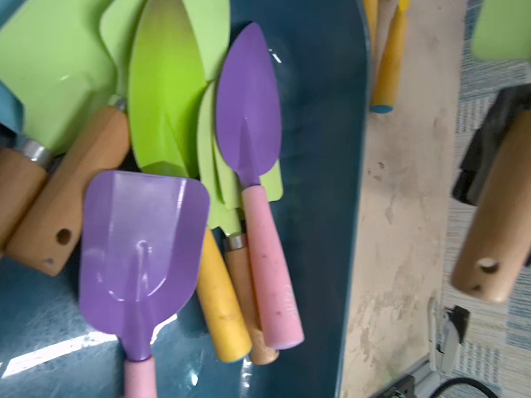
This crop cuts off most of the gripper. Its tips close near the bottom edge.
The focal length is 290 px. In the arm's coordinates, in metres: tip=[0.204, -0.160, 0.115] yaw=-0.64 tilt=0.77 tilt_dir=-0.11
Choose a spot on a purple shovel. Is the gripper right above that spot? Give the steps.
Purple shovel: at (143, 240)
Where the gripper would land: (125, 313)
Gap right in the image ≈ 0.007 m
Gap up in the image ≈ 0.039 m
Image right, in the arm's axes = (cos(yaw), sin(yaw)) = (cos(-0.64), sin(-0.64)) = (0.802, -0.597)
Image up, in the arm's axes = (-sin(yaw), cos(yaw)) = (0.597, 0.802)
Move = gap right × image right + gap up × image up = 0.007 × (0.802, -0.597) + 0.039 × (0.597, 0.802) = (0.029, 0.027) m
Goal = tip + move = (0.204, -0.160) + (0.029, 0.027) = (0.233, -0.133) m
Length of the move = √(0.029² + 0.027²) = 0.040 m
Lined up (within 0.02 m)? 0.040 ≥ 0.02, so no
